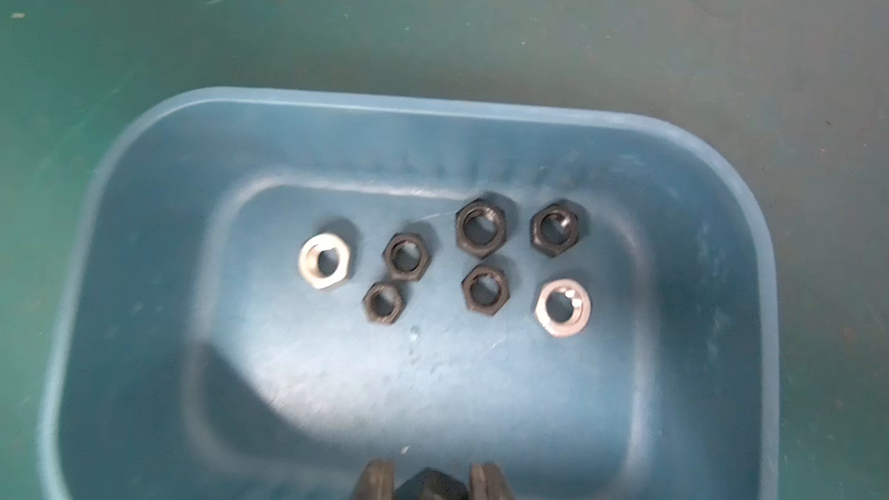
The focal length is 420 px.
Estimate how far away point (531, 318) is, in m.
0.20
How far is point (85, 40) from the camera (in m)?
0.24
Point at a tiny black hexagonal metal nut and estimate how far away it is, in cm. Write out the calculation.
Location: (556, 240)
Edge pixels: (543, 209), (565, 250)
Apparent span = √((565 − 543)² + (250 − 209)²) = 47 px
True span ≈ 2.1 cm
Distance = focal length × true span ÷ apparent span = 420 × 2.1 ÷ 47 = 18.8 cm
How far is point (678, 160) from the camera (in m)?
0.15
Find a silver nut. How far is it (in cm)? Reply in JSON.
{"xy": [325, 242], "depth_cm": 20.3}
